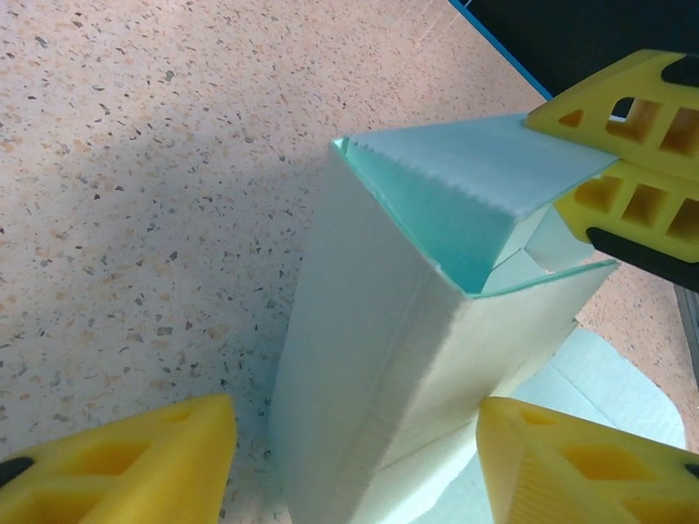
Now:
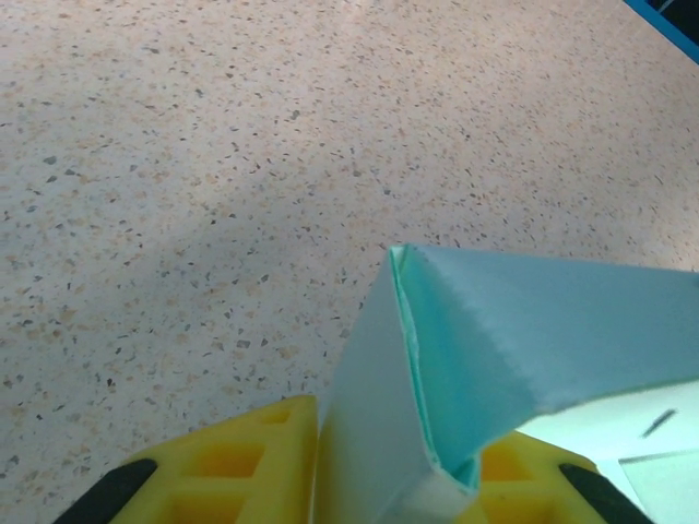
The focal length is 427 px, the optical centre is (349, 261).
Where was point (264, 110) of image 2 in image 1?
[132, 69]
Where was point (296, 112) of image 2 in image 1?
[170, 73]
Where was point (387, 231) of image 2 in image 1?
[290, 198]
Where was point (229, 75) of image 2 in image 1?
[78, 24]
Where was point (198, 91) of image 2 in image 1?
[39, 39]
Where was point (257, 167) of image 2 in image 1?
[137, 133]
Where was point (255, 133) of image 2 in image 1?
[126, 94]
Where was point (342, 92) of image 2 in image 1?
[215, 54]
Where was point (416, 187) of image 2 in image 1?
[308, 153]
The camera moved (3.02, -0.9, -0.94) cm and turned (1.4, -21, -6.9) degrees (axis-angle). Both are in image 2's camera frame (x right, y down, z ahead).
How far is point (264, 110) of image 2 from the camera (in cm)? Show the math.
In image 1: (132, 69)
Lens distortion: small
With the camera's turn undone = (132, 69) rotated by (-1.4, 21, 6.9) degrees = (326, 86)
Disparity in x = 326 - 264 = 62 px
Pixels from centre = 326 - 349 = -23 px
Depth = (focal length * move right - pixels from centre * move ahead) / disparity = (427 * 3.02 - (-23) * (-0.94)) / 62 = (1289.54 - 21.62) / 62 = 1267.92 / 62 = 20.5 cm
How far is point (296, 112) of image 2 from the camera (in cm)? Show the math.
In image 1: (170, 73)
Lens distortion: small
With the camera's turn undone = (170, 73) rotated by (-1.4, 21, 6.9) degrees = (357, 88)
Disparity in x = 357 - 296 = 61 px
Pixels from centre = 357 - 349 = 8 px
Depth = (focal length * move right - pixels from centre * move ahead) / disparity = (427 * 3.02 - 8 * (-0.94)) / 61 = (1289.54 - (-7.52)) / 61 = 1297.06 / 61 = 21.3 cm
